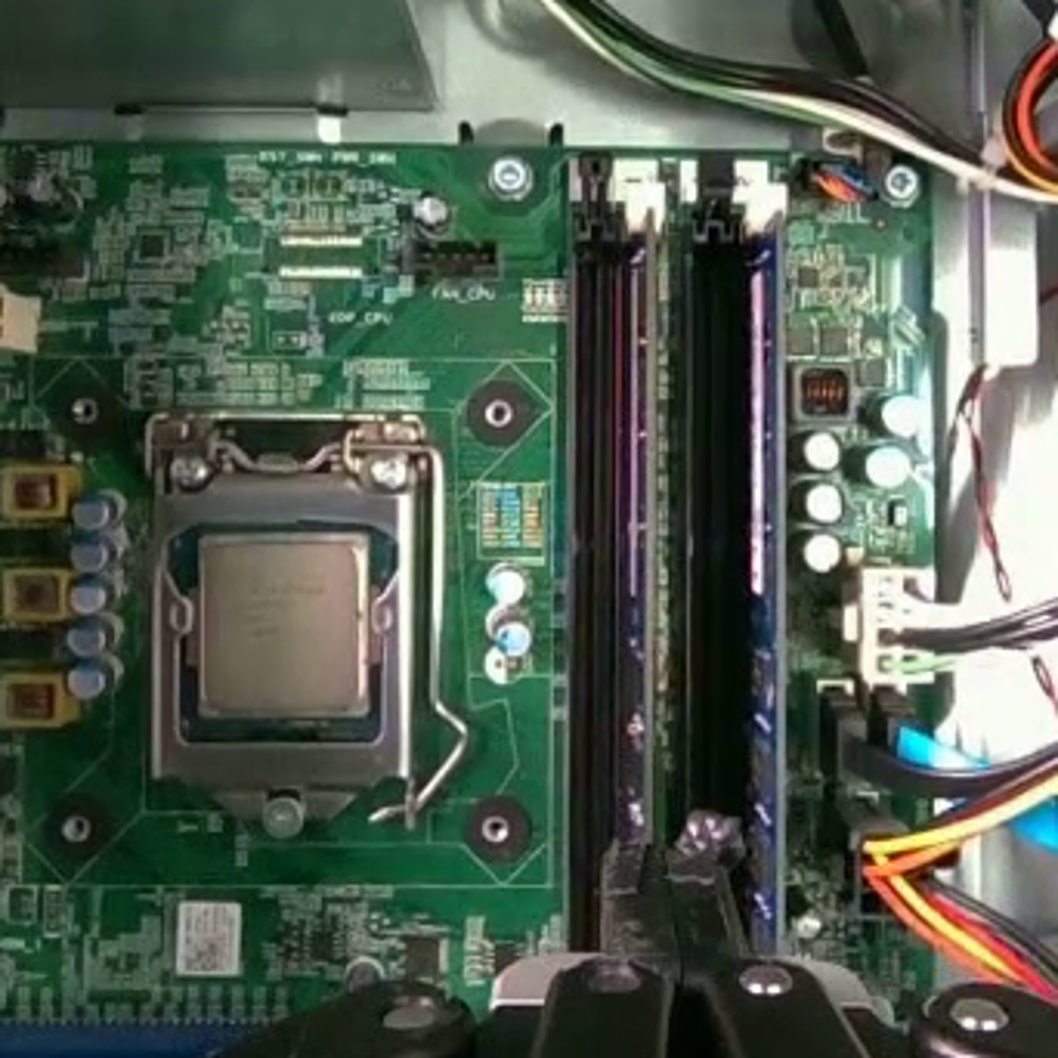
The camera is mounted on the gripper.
the CPU socket breadth - 1.9in
length (the CPU socket) - 2.6in
range to the CPU socket - 8.6in
